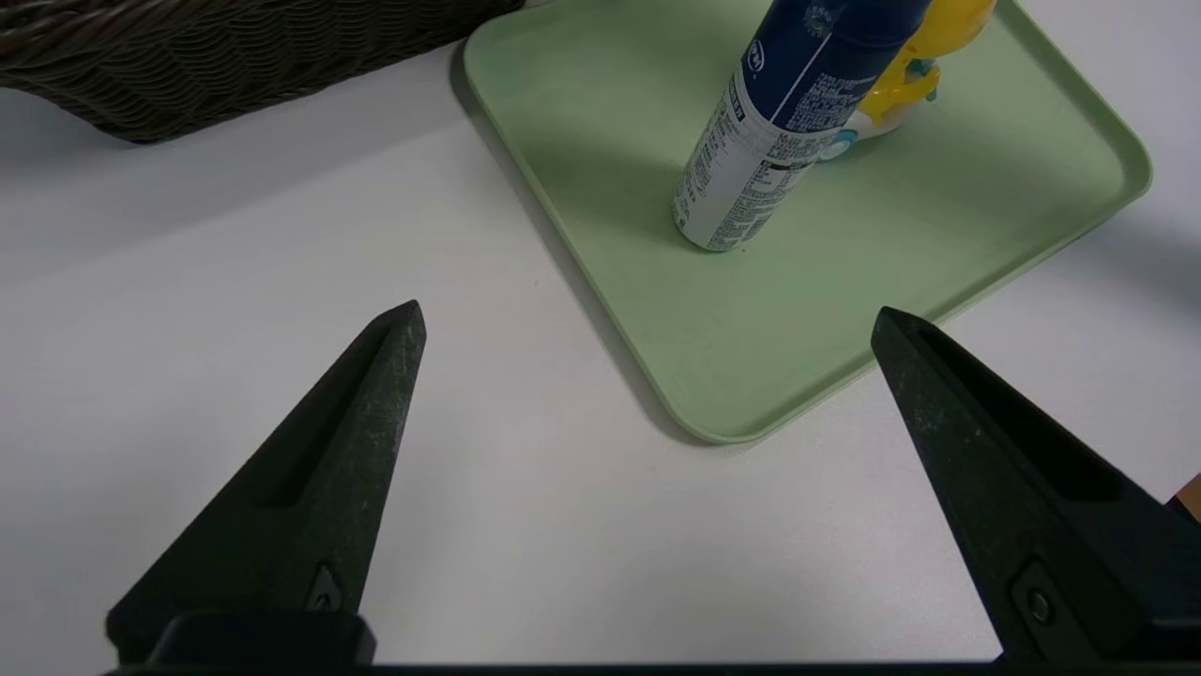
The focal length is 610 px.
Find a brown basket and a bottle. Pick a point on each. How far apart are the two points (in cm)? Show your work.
Brown basket: pixel (156, 67), depth: about 23.8 cm
Bottle: pixel (828, 43), depth: about 19.3 cm
Offset in the image plane: about 25.1 cm
Depth offset = 23.8 - 19.3 = 4.5 cm
Distance = sqrt(offset in the image plane^2 + depth offset^2) = sqrt(25.1^2 + 4.5^2) = 25.5 cm
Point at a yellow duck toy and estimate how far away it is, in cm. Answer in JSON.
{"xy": [911, 73], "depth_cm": 31.0}
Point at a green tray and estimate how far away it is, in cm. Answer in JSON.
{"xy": [915, 222], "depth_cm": 35.2}
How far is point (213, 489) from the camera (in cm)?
24.6
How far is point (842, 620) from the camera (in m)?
0.270
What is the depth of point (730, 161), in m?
0.256
